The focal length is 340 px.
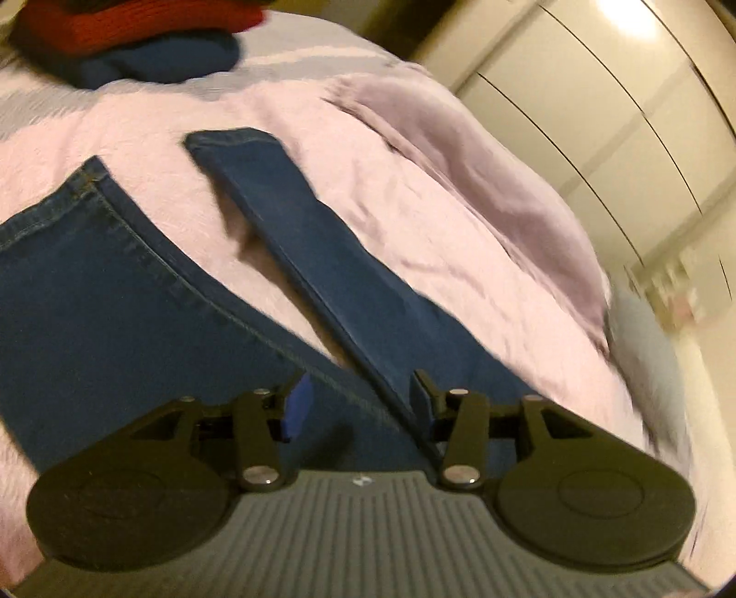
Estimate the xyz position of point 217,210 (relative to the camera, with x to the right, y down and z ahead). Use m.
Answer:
(-0.106, -0.065, 0.226)

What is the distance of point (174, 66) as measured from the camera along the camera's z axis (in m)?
0.25

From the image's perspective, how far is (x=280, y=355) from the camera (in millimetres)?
182

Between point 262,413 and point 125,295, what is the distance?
0.11 meters

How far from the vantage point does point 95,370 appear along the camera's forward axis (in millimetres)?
114

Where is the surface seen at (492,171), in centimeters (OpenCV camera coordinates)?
(21.1, -21.3, 50.9)

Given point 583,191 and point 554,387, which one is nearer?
point 554,387

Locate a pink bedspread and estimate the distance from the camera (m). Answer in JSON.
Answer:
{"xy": [152, 123], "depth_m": 0.221}

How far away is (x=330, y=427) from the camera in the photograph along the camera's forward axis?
172 millimetres

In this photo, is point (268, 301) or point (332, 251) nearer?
point (268, 301)

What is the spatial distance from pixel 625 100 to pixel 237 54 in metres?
1.76

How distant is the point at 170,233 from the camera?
0.19 metres

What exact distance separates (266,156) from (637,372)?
0.80 meters

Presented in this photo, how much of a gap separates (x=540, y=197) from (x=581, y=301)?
21.9 cm

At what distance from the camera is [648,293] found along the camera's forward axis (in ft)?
4.63

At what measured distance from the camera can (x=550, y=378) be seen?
0.40m

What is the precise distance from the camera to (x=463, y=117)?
19.30 inches
